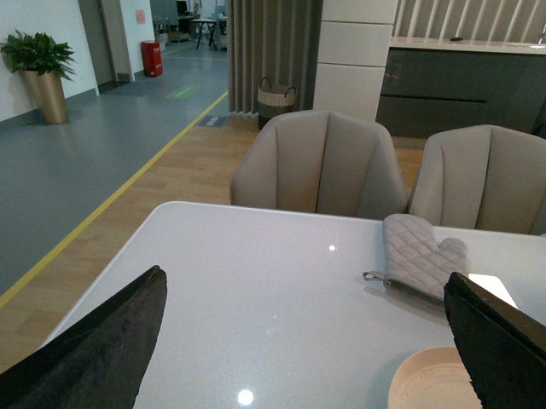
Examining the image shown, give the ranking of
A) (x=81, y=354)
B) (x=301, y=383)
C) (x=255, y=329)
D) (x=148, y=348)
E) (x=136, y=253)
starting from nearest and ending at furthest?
(x=81, y=354) → (x=148, y=348) → (x=301, y=383) → (x=255, y=329) → (x=136, y=253)

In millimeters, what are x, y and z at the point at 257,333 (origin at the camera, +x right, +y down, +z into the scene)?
(-23, 184, 500)

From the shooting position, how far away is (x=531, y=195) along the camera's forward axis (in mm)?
828

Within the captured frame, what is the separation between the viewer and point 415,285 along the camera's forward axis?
543 millimetres

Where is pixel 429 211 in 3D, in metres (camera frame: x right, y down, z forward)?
(0.384, 0.007, 0.831)

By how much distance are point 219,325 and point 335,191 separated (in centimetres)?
49.9

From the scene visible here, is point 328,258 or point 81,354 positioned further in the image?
point 328,258

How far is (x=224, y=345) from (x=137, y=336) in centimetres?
43.0

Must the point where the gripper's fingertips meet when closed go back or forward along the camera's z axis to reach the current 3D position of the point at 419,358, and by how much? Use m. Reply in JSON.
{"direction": "forward", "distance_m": 0.331}

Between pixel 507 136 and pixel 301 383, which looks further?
pixel 507 136

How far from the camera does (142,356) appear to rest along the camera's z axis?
0.279 feet

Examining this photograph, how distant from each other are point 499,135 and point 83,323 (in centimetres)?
97.4

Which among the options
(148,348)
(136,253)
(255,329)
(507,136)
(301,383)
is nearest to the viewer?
(148,348)

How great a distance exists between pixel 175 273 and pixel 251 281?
138 millimetres

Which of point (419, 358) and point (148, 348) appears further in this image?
point (419, 358)

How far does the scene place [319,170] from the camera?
2.895ft

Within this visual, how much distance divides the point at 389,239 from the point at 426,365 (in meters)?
0.277

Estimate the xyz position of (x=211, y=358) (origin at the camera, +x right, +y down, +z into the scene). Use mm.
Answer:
(-84, 203, 461)

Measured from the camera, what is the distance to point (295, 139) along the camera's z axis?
33.90 inches

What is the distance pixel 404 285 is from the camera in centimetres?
57.2

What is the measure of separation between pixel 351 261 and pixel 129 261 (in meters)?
0.421

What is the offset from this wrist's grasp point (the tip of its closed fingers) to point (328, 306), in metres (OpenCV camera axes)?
(0.080, 0.136, 0.447)

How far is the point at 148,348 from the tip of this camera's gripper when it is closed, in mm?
46

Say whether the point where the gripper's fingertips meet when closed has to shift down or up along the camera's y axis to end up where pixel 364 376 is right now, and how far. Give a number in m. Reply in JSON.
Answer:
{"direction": "down", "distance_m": 0.196}

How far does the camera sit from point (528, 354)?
7.0cm

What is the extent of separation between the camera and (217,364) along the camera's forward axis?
45.3 cm

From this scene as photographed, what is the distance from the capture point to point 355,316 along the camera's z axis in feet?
1.744
